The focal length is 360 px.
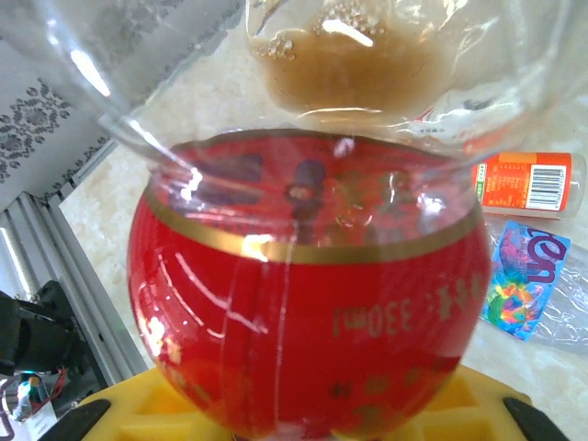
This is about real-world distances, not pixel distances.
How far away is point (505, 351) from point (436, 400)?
0.998 ft

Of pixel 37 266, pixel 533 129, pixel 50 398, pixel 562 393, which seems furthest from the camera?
pixel 37 266

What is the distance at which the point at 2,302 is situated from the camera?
38.0 centimetres

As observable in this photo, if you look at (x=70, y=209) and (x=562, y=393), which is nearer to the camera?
(x=562, y=393)

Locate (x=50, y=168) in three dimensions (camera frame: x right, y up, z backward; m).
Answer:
(-0.435, 0.099, -0.637)

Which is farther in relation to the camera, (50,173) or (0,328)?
(50,173)

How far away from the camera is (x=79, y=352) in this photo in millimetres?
457

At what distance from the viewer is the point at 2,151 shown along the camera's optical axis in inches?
22.62

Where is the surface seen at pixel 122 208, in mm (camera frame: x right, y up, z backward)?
(-254, 24, -532)

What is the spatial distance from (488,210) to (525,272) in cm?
6.4

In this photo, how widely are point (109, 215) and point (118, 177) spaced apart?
0.210ft

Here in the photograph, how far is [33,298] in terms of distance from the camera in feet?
1.705

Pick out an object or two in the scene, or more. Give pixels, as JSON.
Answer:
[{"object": "red-labelled bottle", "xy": [308, 303]}]

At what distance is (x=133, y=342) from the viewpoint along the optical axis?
0.444 m

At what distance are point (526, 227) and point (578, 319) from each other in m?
0.090

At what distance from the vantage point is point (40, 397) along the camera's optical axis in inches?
17.41

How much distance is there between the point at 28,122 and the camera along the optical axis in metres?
0.574

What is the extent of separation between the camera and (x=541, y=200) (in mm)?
296
